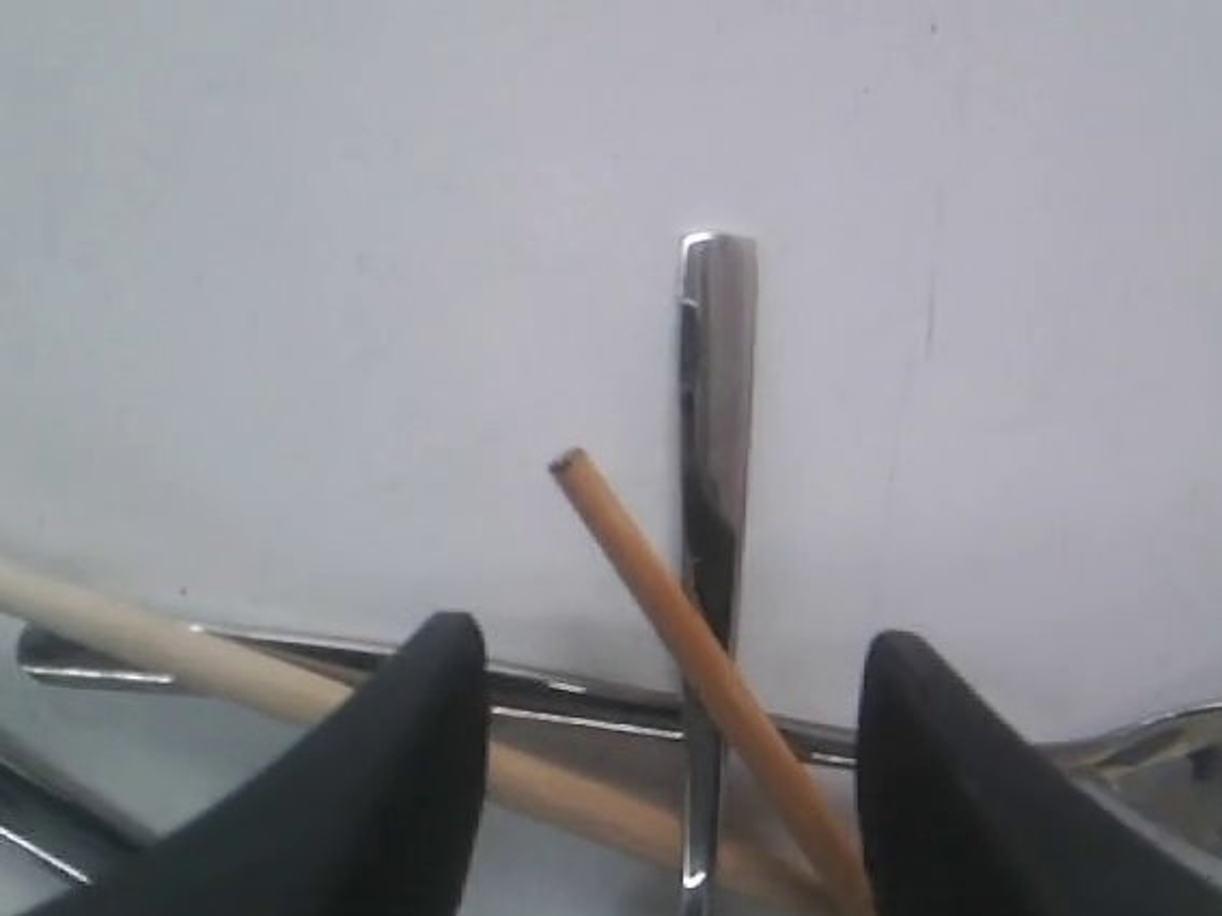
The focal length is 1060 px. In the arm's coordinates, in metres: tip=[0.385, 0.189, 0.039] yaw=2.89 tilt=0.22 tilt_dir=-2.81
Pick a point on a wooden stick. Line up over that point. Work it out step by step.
Wooden stick: pixel (725, 695)
Spot straight below the gripper: (634, 633)
Gap right in the picture ≈ 0.012 m
Gap up in the picture ≈ -0.005 m
Picture right, in the arm's axes = (cos(yaw), sin(yaw)) = (cos(2.89), sin(2.89)) = (-0.969, 0.249)
Picture up, in the arm's axes = (-sin(yaw), cos(yaw)) = (-0.249, -0.969)
Move = gap right × picture right + gap up × picture up = 0.012 × (-0.969, 0.249) + (-0.005) × (-0.249, -0.969) = (-0.010, 0.008) m
Target = tip + move = (0.385, 0.189) + (-0.010, 0.008) = (0.375, 0.197) m
Distance to move = √((-0.010)² + 0.008²) = 0.013 m
Lined up before moving (within 0.02 m)? 0.013 < 0.02, so yes
